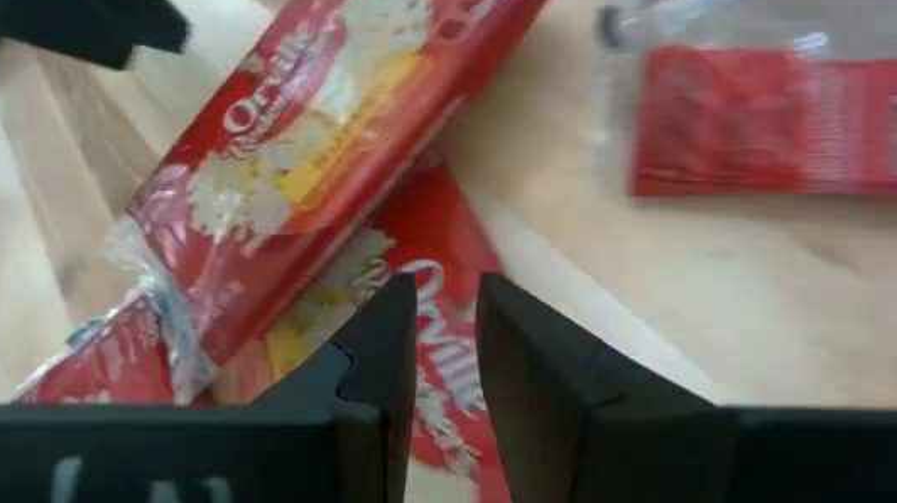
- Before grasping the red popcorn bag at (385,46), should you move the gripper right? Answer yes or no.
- no
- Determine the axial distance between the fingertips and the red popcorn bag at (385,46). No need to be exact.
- 7cm
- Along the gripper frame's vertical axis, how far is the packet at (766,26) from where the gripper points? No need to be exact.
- up: 5cm
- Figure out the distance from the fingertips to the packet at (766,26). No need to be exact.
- 13cm
